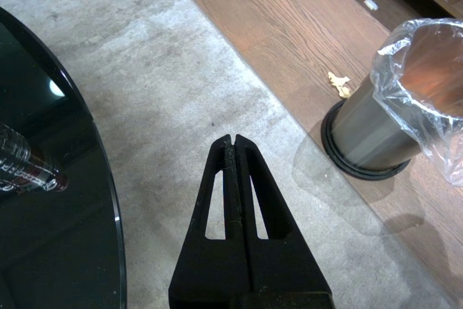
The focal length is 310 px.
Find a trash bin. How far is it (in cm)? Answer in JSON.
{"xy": [423, 107], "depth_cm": 47.3}
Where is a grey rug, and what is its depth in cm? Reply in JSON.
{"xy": [174, 93], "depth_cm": 84.8}
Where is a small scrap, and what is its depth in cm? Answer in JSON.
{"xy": [336, 81], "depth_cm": 85.9}
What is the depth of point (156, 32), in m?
0.919
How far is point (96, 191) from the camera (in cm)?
30.6
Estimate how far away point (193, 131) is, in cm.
81.0
